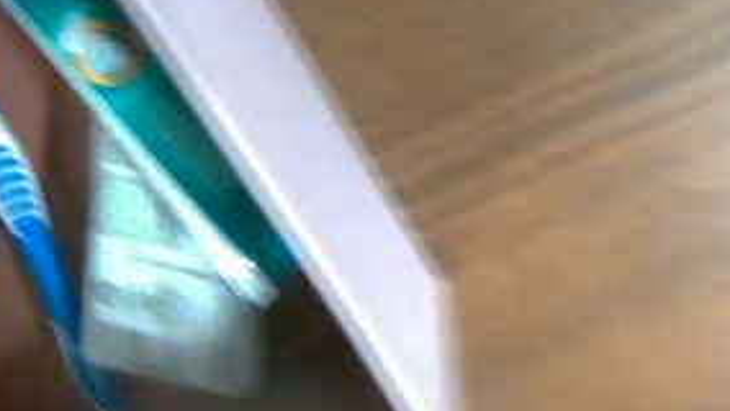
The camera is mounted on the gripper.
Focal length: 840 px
What's the depth of the spot at (209, 173) in this frame? (in cm)
20.2 centimetres.

What's the depth of the spot at (582, 268) in this frame? (in cm)
26.3 centimetres.

Could you check if the spot at (456, 44) is closer to the camera than 10 centimetres? Answer yes or no.
No.

Find out if the spot at (458, 14) is farther than 40 centimetres from the camera
Answer yes or no.
No.

What is the true 3D distance from the spot at (47, 75) to the spot at (451, 155)? (in cm)
12.0 centimetres.

depth from camera for the spot at (47, 75)
(in cm)
24.1 centimetres.

Estimate the camera's range to the spot at (451, 155). (in cm)
24.9 centimetres.

the depth at the spot at (631, 96)? (in cm)
23.9 centimetres.

